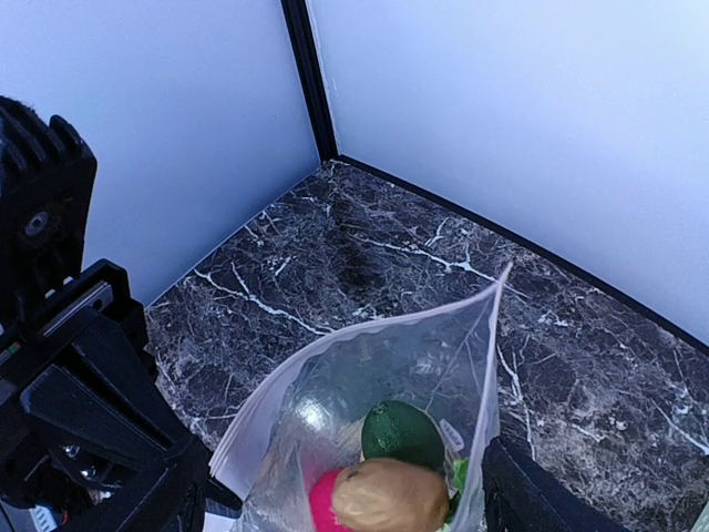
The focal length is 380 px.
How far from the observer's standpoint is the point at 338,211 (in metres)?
0.641

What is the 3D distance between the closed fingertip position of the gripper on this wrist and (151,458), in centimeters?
6.2

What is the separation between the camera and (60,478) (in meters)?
0.367

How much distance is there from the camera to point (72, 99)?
1.250 ft

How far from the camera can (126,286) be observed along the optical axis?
15.0 centimetres

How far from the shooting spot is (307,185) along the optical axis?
701mm

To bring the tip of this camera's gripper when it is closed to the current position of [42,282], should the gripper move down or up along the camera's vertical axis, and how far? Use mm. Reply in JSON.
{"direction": "up", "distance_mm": 48}

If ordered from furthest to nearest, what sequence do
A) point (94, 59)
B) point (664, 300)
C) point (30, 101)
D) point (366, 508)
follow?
1. point (664, 300)
2. point (94, 59)
3. point (30, 101)
4. point (366, 508)

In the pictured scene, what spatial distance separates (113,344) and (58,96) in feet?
1.500

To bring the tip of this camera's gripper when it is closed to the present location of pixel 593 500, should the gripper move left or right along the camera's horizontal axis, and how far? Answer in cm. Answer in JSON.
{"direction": "right", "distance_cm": 27.4}

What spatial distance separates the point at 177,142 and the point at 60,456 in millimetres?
534

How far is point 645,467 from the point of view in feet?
0.996

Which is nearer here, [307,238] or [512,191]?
[512,191]

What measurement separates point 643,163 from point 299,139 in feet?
1.968

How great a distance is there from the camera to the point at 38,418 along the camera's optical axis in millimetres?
83

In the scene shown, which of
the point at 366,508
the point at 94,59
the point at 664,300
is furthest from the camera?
the point at 664,300

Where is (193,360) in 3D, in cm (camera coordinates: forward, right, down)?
(49.9, -21.3, 13.2)

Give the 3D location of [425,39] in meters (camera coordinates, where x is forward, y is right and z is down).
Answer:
(0.452, 0.113, -0.314)

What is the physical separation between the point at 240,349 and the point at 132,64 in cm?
43.1

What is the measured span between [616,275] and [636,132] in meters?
0.227

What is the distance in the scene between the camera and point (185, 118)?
527 mm

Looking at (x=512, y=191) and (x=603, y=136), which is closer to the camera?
(x=603, y=136)

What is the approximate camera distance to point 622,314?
432 mm

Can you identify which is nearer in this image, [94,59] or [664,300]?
[94,59]

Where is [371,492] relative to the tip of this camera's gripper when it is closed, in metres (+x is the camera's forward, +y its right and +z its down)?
(0.106, 0.016, 0.082)

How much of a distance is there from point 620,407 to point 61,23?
0.844 m

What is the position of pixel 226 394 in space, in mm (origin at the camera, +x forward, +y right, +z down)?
(460, -153, 165)
